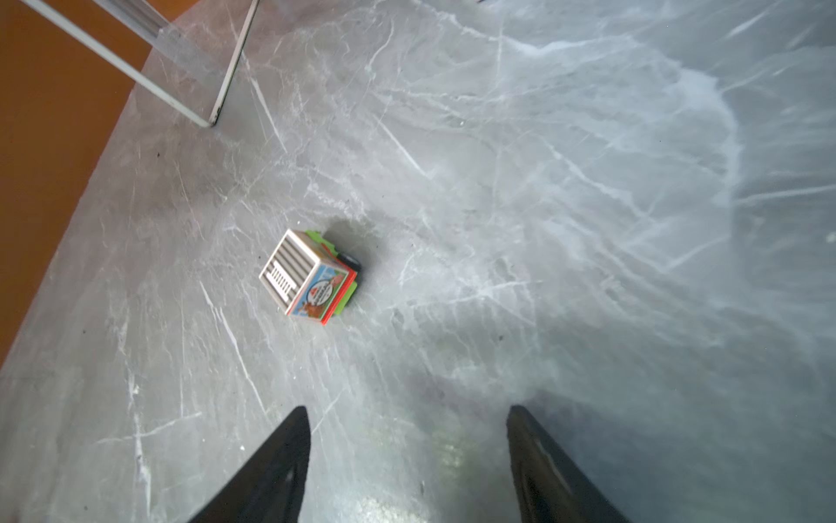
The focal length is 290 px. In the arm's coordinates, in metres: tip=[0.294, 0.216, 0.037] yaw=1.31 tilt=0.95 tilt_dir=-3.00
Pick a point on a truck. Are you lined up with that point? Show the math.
Truck: at (309, 276)
Where the gripper would land if lowered vertically: (436, 411)
Offset right in the picture ≈ -0.039 m
Offset up in the picture ≈ 0.050 m
Picture right, in the arm's axes = (cos(yaw), sin(yaw)) = (cos(1.31), sin(1.31)) = (0.258, 0.966)
Picture up, in the arm's axes = (-sin(yaw), cos(yaw)) = (-0.966, 0.258)
Move = offset right · picture right + offset up · picture up = -0.039 · (0.258, 0.966) + 0.050 · (-0.966, 0.258) = (-0.058, -0.025) m
New position = tip + move = (0.294, 0.216) + (-0.058, -0.025) = (0.236, 0.191) m
Distance to move = √((-0.058)² + (-0.025)²) = 0.063 m
Lined up (within 0.02 m)? 0.063 ≥ 0.02, so no
